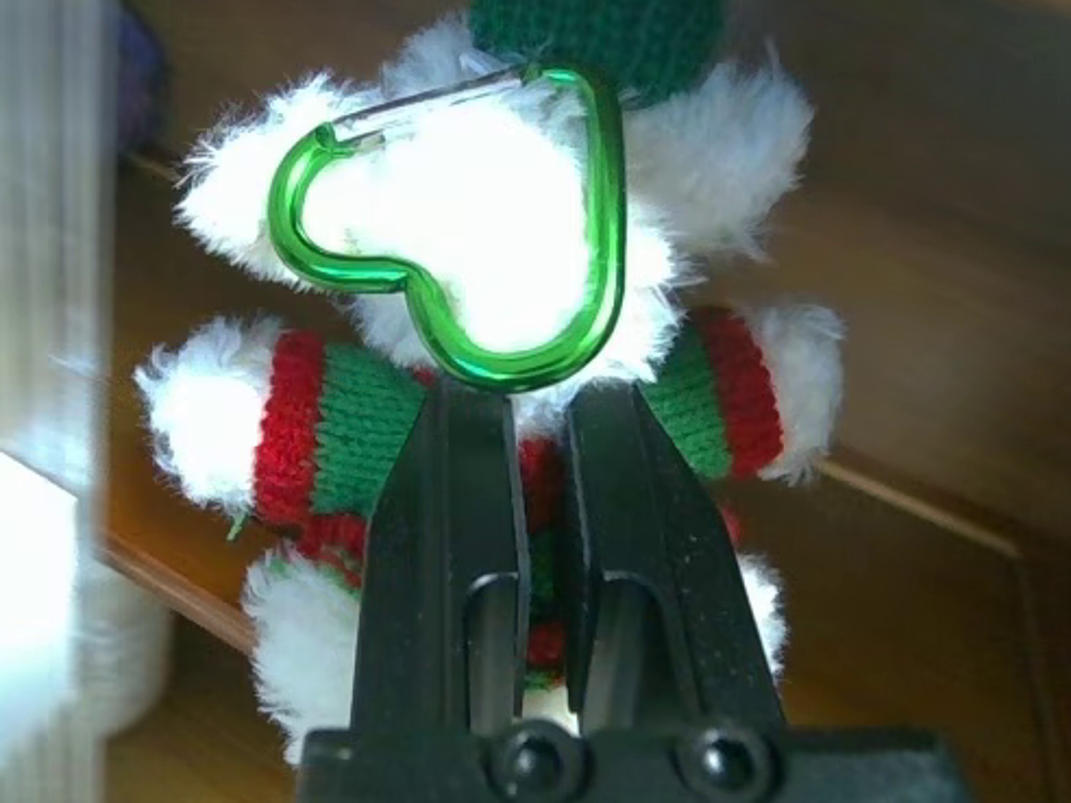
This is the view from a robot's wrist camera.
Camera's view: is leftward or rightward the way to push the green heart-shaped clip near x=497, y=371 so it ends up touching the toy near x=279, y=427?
leftward

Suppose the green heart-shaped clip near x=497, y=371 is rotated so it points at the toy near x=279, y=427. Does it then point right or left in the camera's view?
left

